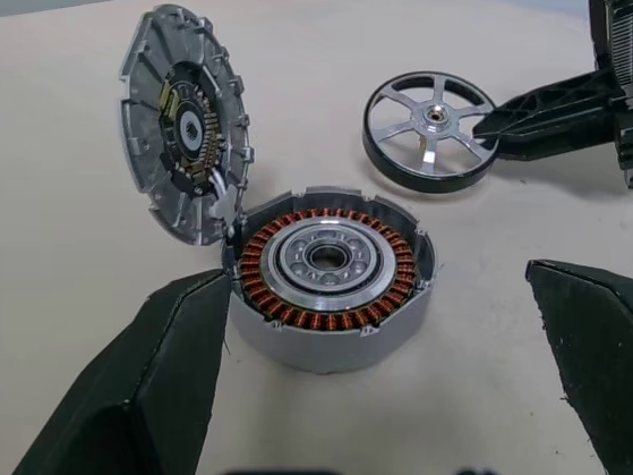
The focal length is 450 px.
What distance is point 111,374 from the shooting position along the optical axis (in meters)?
0.063

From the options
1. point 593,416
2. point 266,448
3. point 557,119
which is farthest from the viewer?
point 557,119

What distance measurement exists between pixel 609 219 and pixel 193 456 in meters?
0.244

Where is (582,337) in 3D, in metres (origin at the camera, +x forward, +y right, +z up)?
(0.082, 0.050, -0.019)

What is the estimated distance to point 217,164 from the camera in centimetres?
15.7

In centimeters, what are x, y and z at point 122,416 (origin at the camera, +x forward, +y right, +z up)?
(5.9, -2.5, -2.3)

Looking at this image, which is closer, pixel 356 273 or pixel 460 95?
pixel 356 273

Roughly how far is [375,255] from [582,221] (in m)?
0.131

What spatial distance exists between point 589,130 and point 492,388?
0.149 meters

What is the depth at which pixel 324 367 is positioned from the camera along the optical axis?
16.1 cm

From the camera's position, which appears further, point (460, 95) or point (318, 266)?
point (460, 95)

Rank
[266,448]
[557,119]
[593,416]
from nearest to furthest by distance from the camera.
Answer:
[593,416] → [266,448] → [557,119]

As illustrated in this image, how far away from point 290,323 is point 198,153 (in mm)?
65

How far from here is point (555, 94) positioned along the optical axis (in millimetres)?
231

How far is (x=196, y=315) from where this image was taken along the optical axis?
81 mm

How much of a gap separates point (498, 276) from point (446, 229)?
3.6 centimetres

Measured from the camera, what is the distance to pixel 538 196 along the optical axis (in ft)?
0.804

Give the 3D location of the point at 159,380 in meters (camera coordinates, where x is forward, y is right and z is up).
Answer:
(0.065, -0.023, -0.021)

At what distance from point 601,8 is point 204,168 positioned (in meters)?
0.200

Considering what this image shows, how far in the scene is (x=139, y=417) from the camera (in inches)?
2.37

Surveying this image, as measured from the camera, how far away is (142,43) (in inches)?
4.53

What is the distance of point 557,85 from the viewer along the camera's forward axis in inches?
9.10

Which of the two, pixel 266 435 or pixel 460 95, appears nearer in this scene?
pixel 266 435
